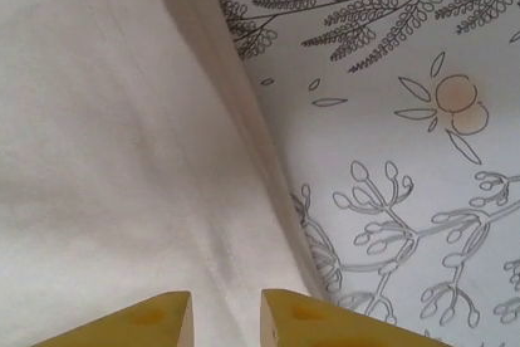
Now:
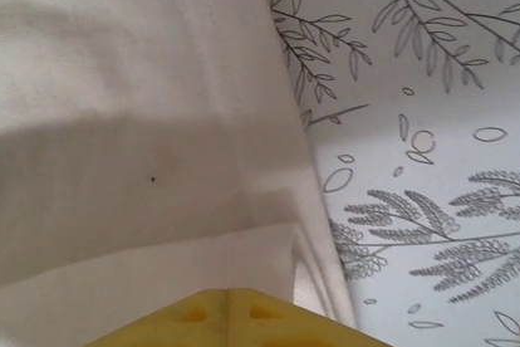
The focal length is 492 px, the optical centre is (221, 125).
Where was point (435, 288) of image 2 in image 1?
[331, 58]
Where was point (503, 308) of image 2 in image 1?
[406, 72]
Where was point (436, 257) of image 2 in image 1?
[326, 22]
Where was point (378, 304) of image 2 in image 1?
[276, 84]
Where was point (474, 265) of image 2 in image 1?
[366, 27]
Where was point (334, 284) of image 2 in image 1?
[224, 61]
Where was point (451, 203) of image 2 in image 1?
out of view
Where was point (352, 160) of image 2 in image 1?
out of view
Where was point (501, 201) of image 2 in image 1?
out of view
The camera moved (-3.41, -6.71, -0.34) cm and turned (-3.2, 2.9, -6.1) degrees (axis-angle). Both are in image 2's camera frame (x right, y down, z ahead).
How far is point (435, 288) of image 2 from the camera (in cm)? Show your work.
In image 1: (331, 58)
Lens distortion: small
Without the rotation = (331, 58) rotated by (3.2, -2.9, 6.1) degrees = (314, 41)
Parallax in y = 41 - 288 = -247 px
Pixels from centre = 41 - 125 = -84 px
Depth = (focal length * move down - pixels from centre * move ahead) / parallax = (492 * (-6.71) - (-84) * (-0.34)) / (-247) = (-3301.32 - 28.56) / (-247) = -3329.88 / (-247) = 13.5 cm
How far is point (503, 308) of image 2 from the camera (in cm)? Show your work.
In image 1: (406, 72)
Lens distortion: small
Without the rotation = (406, 72) rotated by (3.2, -2.9, 6.1) degrees = (385, 64)
Parallax in y = 64 - 308 = -244 px
Pixels from centre = 64 - 125 = -61 px
Depth = (focal length * move down - pixels from centre * move ahead) / parallax = (492 * (-6.71) - (-61) * (-0.34)) / (-244) = (-3301.32 - 20.74) / (-244) = -3322.06 / (-244) = 13.6 cm
